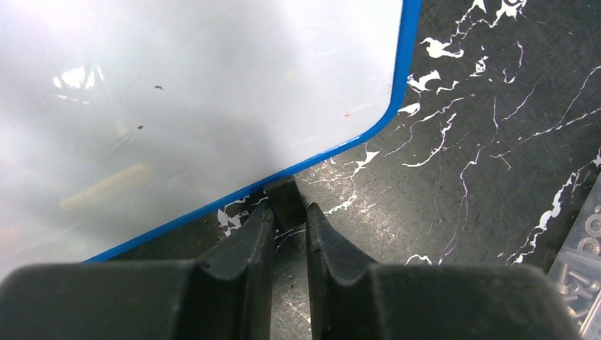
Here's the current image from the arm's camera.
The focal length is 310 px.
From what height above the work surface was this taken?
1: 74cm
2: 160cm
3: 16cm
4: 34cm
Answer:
3
